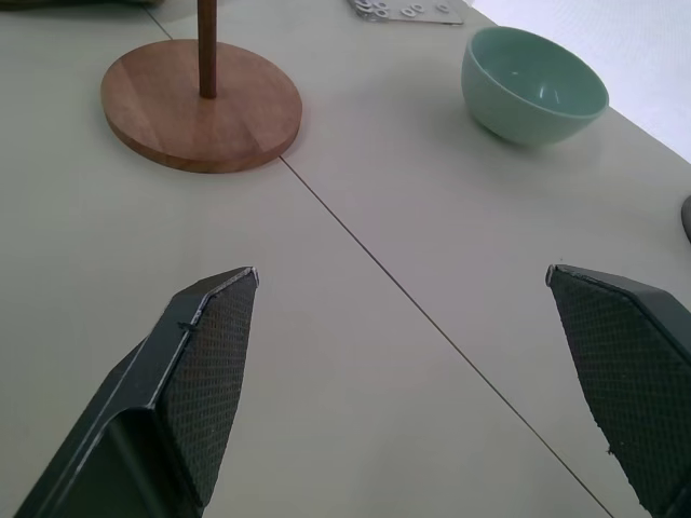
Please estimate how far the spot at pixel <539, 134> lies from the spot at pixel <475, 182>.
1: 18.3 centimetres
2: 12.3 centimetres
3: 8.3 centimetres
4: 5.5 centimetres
3: 8.3 centimetres

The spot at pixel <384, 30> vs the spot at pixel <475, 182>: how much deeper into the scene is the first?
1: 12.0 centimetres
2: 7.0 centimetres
1: 12.0 centimetres

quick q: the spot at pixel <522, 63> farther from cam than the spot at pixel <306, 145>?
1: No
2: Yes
2: Yes

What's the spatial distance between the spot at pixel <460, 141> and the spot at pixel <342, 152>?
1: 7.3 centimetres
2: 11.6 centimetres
2: 11.6 centimetres

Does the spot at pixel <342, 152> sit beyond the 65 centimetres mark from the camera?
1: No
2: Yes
1: No

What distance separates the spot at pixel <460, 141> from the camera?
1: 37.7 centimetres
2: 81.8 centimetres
1: 37.7 centimetres

